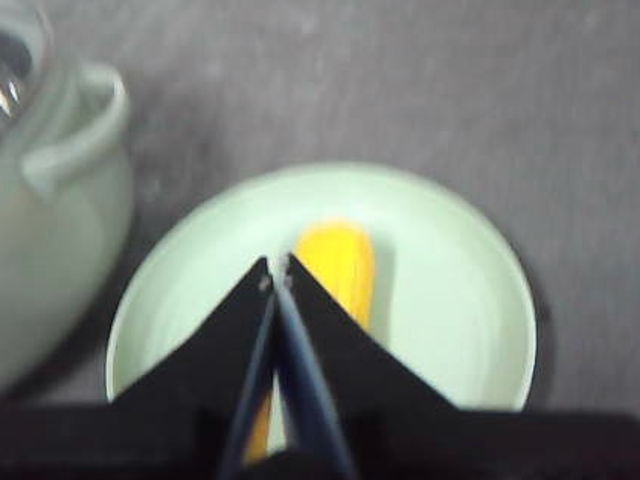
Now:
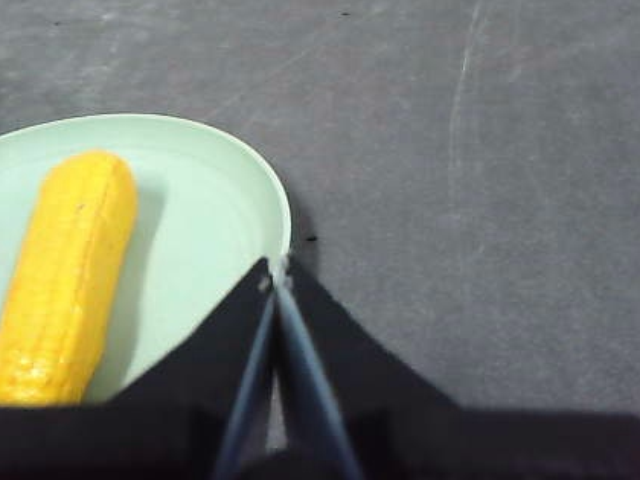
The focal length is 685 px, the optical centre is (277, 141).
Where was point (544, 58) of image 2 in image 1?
out of view
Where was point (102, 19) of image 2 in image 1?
[304, 28]
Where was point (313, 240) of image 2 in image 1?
[547, 315]
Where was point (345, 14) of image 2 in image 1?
[555, 27]
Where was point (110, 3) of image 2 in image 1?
[308, 8]
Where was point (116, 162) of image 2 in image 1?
[361, 234]
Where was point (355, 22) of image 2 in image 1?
[567, 37]
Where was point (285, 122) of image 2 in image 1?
[504, 168]
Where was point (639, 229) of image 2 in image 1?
out of view
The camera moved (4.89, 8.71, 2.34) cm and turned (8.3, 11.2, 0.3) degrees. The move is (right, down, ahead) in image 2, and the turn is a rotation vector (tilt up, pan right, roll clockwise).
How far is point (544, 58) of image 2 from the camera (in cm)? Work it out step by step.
In image 1: out of view, so can't triangulate
Depth by eye ≈ 43.2 cm
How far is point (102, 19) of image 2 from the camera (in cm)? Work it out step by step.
In image 1: (304, 28)
Lens distortion: small
Corrected for the turn = (304, 28) rotated by (-8.3, -11.2, -0.3) degrees = (169, 128)
Disparity in y = 128 − 19 = 109 px
Pixels from centre = 128 − 141 = -13 px
Depth = (focal length × move down − pixels from centre × move ahead) / disparity = (685 × 8.71 − (-13) × 2.34) / 109 = (5966.35 − (-30.42)) / 109 = 5996.77 / 109 = 55.0 cm
